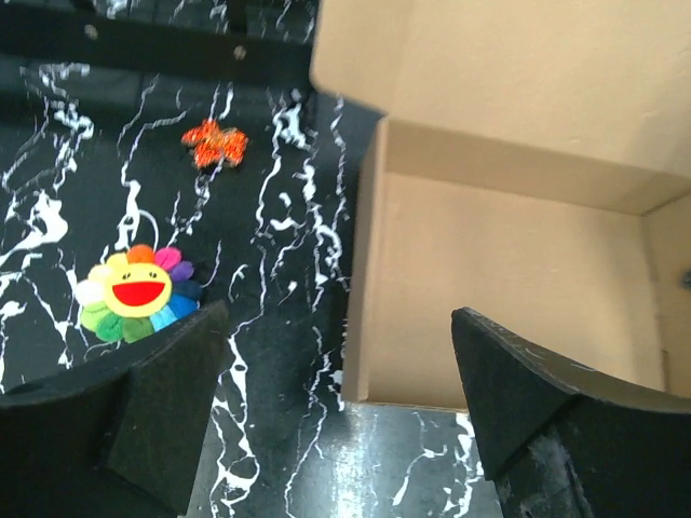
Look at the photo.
- Find the distance between the spot at (x=407, y=276) and the camera. Don't use digits.
- thirty-one centimetres
- If I'm looking through this camera, how far away is the spot at (x=41, y=93)? Don't use digits.
- thirty-one centimetres
- Distance between the spot at (x=380, y=106) and the spot at (x=462, y=275) please
Don't use digits.
- fourteen centimetres
- What's the distance to the spot at (x=103, y=503) from the camera position? Don't use digits.
- seven centimetres
- How much distance separates the camera from the spot at (x=175, y=35)? Don't use digits.
- twenty-seven centimetres
- How far away does the spot at (x=82, y=185) sit from the point where this was shot? Don't use digits.
- thirty centimetres
